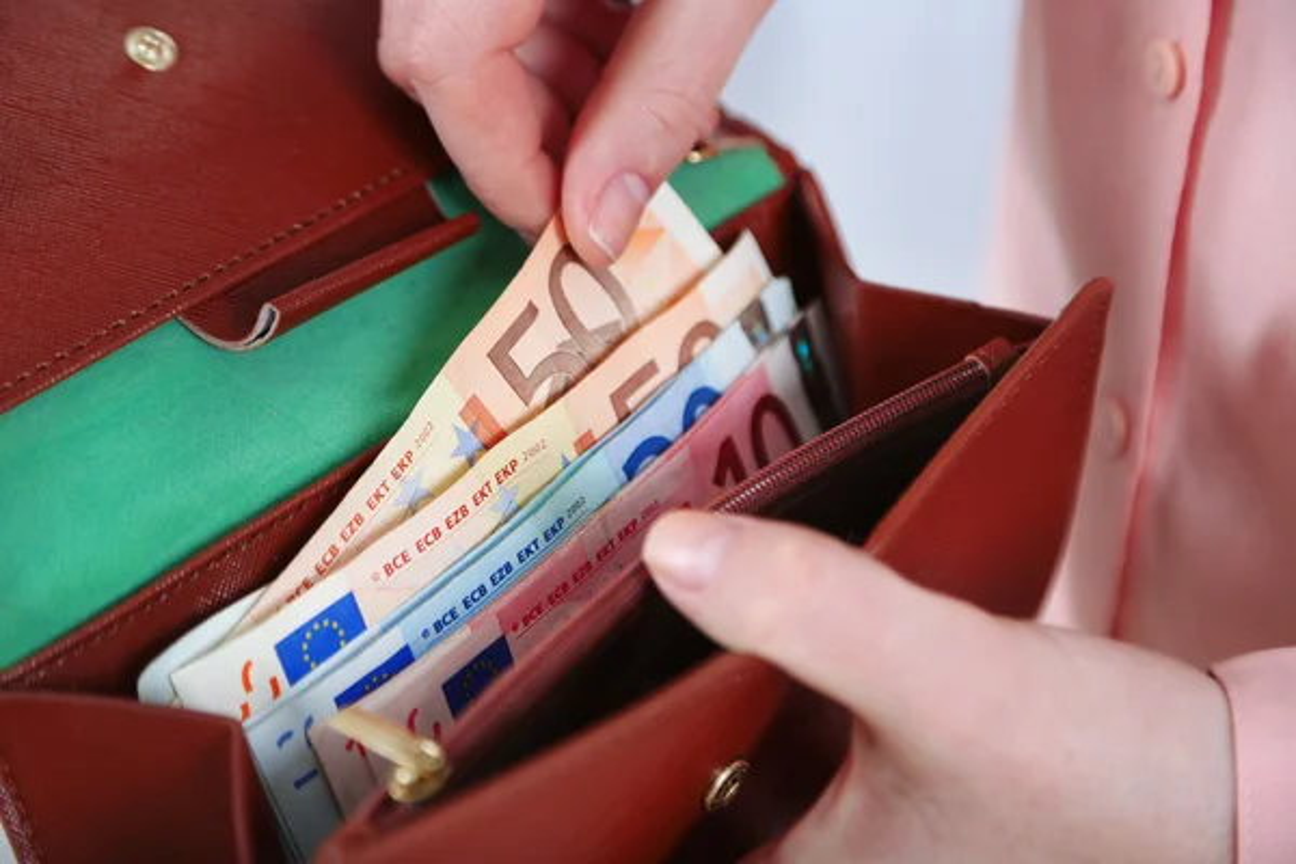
i need the depth for the zipper located at (x=748, y=495) Answer: 0.326m
What's the length of the vector from the point at (x=394, y=476) to the zipper located at (x=748, y=495)? Answer: 0.067m
Range to the point at (x=14, y=450)? Answer: 0.325m
Please tell me the depth of the point at (x=219, y=255) as seen from the camera. Answer: 0.354m
Would you say the point at (x=515, y=547) sits under 0.2m away from the camera? Answer: no
